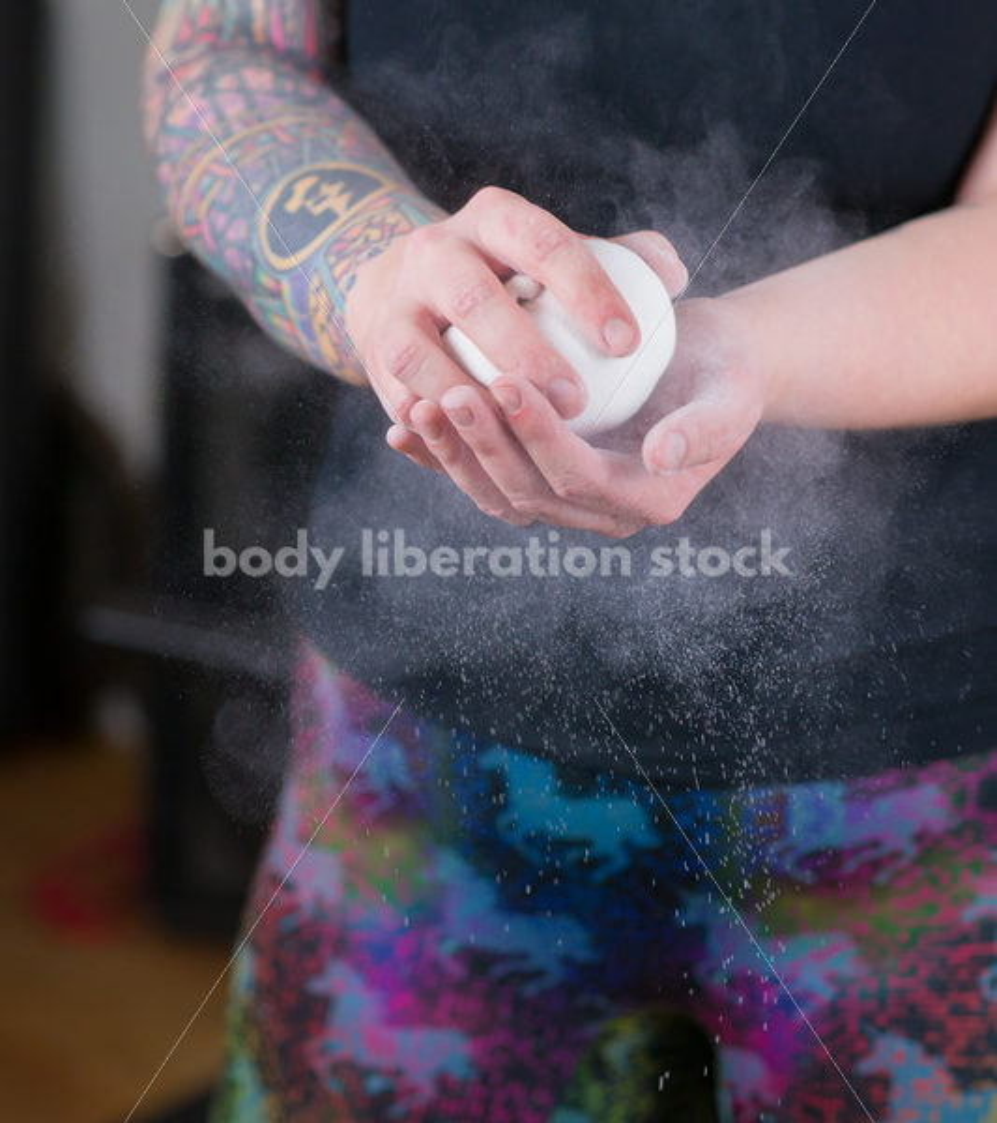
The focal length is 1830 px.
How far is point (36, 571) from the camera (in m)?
0.875
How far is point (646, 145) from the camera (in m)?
0.794
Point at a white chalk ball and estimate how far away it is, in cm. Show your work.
Position in the image: (590, 362)
Endpoints: (462, 365), (674, 326)
Span in pixels = √((674 − 462)² + (365 − 326)²) = 216 px
Real span ≈ 8.7 cm
Depth = focal length × real span / span in pixels = 1830 × 8.7 / 216 = 73.7 cm
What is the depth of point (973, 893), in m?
0.838
